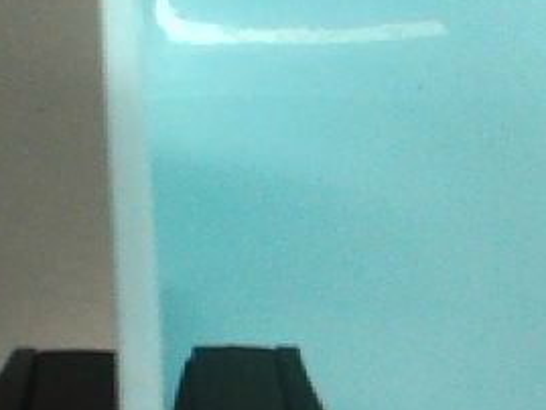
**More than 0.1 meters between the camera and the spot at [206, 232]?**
yes

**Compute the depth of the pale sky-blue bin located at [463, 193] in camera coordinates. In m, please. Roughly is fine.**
roughly 0.22 meters

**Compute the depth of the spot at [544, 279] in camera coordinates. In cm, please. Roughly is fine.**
roughly 21 centimeters

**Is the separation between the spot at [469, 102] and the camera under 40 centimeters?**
yes

